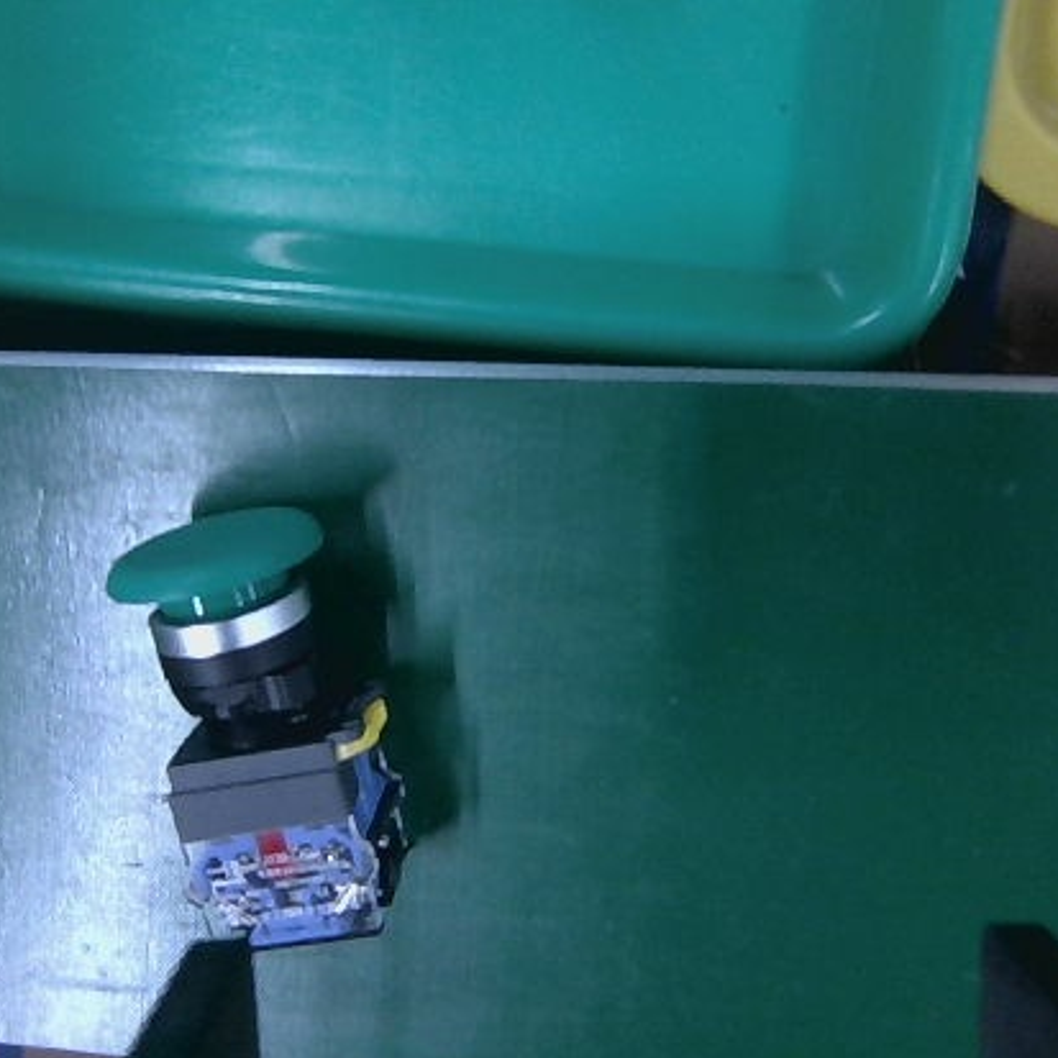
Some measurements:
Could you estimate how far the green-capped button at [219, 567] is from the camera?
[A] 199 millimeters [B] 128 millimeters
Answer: A
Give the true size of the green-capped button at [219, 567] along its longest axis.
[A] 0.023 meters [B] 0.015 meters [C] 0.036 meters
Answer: C
